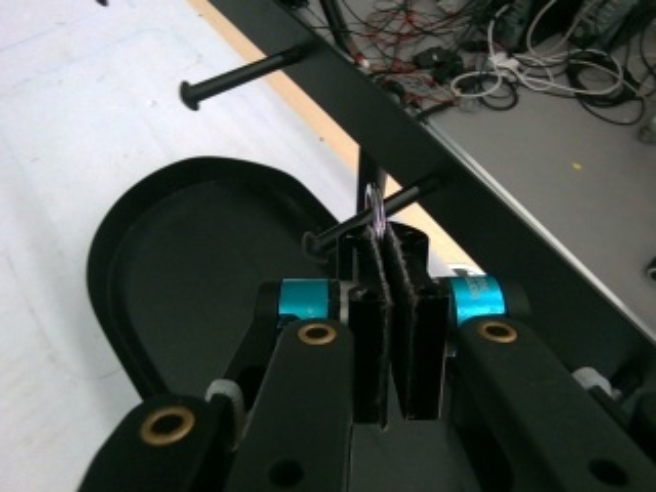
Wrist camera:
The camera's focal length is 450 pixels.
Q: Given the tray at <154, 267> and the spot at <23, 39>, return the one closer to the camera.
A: The tray at <154, 267>
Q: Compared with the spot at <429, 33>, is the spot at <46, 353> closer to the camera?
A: Yes
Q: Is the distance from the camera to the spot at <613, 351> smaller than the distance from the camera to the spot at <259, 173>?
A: Yes
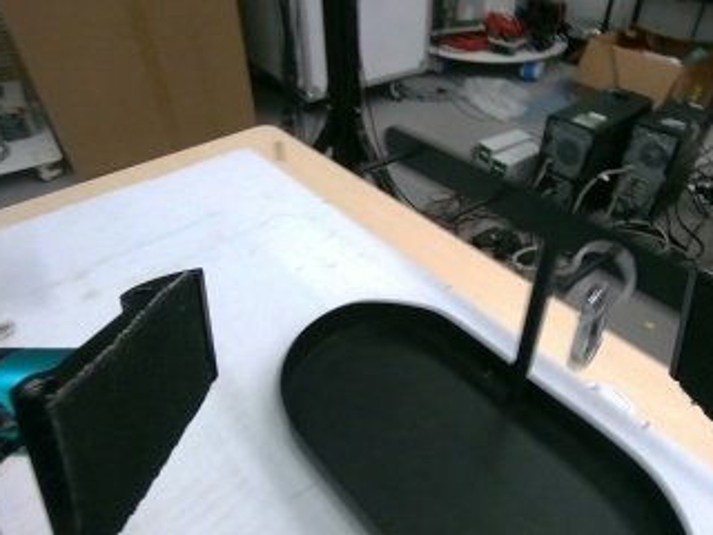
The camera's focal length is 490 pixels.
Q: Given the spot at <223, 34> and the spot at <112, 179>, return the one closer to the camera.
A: The spot at <112, 179>
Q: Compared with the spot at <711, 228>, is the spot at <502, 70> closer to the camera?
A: No
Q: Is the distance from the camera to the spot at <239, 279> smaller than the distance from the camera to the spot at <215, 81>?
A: Yes
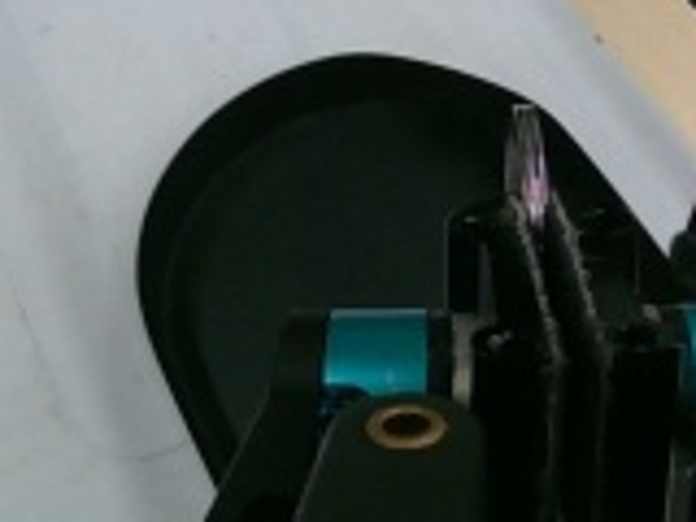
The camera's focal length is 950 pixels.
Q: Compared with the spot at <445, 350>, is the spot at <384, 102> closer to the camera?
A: No
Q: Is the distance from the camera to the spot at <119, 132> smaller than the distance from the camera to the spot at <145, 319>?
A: No
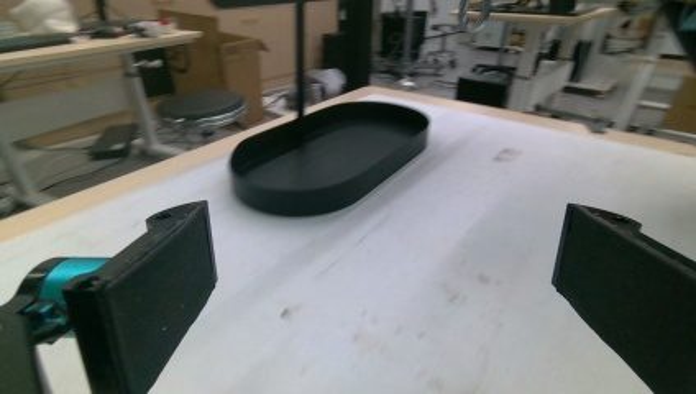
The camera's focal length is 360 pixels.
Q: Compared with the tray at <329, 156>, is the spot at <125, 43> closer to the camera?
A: No
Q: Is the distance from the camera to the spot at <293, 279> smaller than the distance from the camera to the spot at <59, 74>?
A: Yes
